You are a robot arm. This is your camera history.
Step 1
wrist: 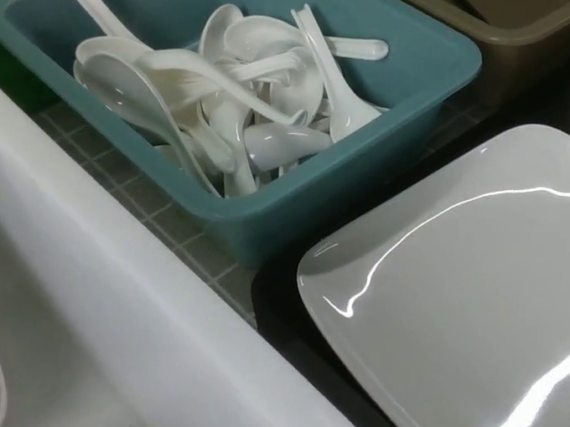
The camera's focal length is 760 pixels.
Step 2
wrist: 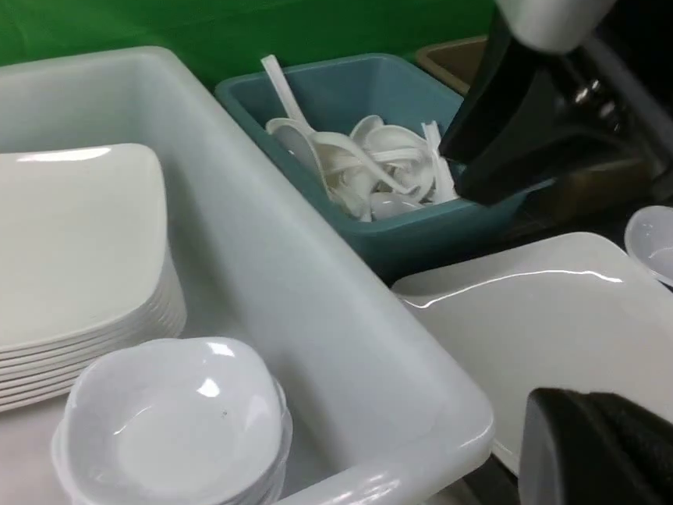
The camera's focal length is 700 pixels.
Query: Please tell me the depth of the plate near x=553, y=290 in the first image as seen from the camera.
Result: 45.6 centimeters
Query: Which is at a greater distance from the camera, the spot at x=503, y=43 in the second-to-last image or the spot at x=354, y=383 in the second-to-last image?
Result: The spot at x=503, y=43 in the second-to-last image
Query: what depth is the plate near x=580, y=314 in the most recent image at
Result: 60.8 centimeters
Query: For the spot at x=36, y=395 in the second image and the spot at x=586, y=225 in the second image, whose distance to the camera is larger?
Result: The spot at x=586, y=225 in the second image
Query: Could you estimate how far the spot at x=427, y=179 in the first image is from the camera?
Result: 51.3 centimeters
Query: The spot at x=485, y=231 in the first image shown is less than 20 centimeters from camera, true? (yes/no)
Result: No
